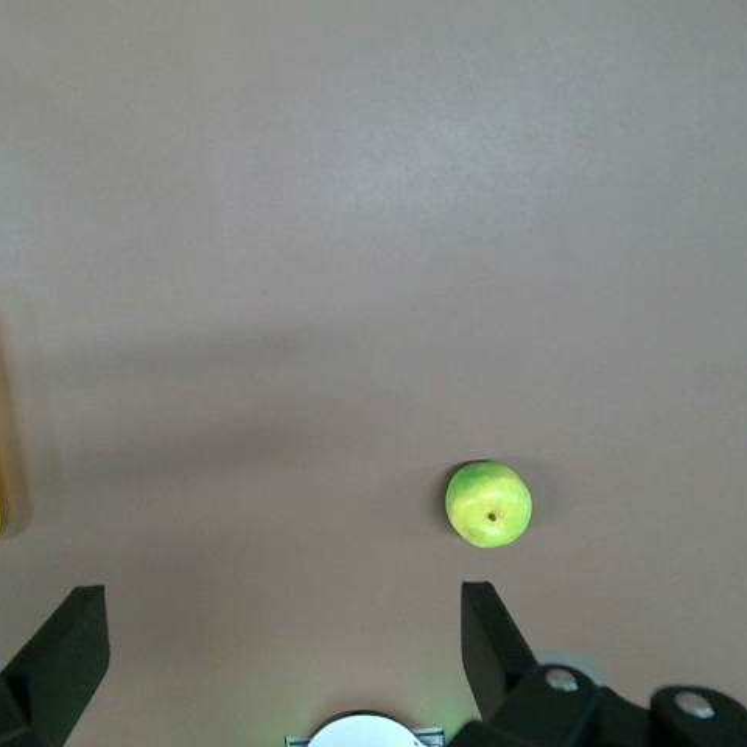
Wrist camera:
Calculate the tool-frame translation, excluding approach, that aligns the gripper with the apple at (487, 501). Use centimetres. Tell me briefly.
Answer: Move the gripper 16.9 centimetres right and 10.6 centimetres down.
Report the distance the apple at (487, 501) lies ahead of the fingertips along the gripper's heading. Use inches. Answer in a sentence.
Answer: The approach-axis offset between the TCP and the apple at (487, 501) is 15.5 inches.
